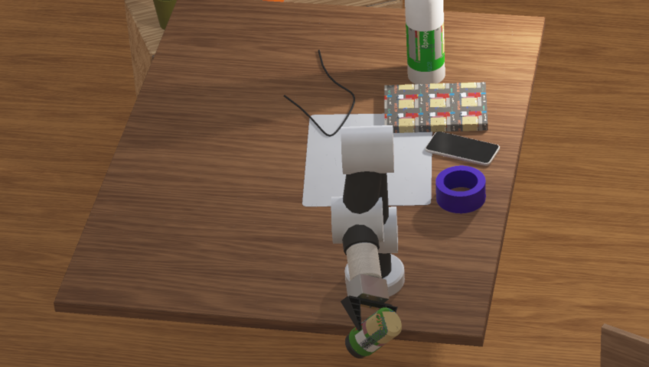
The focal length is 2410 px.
camera-to-surface at (461, 115) distance - 18.2 feet
the phone at (462, 148) to the book at (436, 107) straight line - 0.5 feet
the surface at (363, 328) / the surface at (443, 102) distance - 3.1 feet
